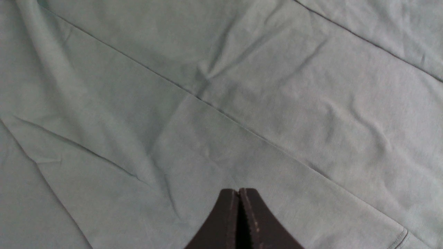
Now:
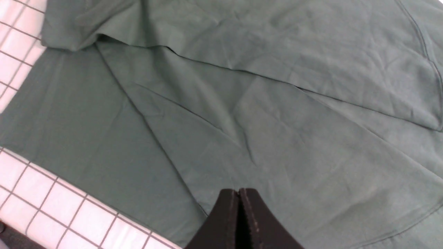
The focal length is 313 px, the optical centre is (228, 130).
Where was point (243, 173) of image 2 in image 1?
[166, 229]
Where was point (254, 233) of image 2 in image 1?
on the gripper
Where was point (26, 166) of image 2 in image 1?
out of view
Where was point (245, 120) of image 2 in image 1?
[166, 161]
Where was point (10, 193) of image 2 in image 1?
out of view
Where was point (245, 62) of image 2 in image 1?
[162, 87]
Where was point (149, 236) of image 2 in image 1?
out of view
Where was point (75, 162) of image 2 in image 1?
out of view
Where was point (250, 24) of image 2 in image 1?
[166, 37]
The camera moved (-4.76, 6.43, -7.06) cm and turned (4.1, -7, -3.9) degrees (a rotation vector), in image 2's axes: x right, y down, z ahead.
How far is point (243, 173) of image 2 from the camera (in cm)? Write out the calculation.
In image 1: (166, 229)
Lens distortion: small
Corrected for the turn = (166, 229) rotated by (-4.1, 7, 3.9) degrees = (197, 249)
Parallax in y = 249 - 173 = 76 px
Pixels from centre = 249 - 130 = 119 px
Depth = (focal length * move down - pixels from centre * move ahead) / parallax = (313 * 6.43 - 119 * (-7.06)) / 76 = (2012.59 - (-840.14)) / 76 = 2852.73 / 76 = 37.5 cm
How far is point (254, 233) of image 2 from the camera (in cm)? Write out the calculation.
In image 1: it moves with the camera, so can't triangulate
Estimated depth ~ 8.2 cm
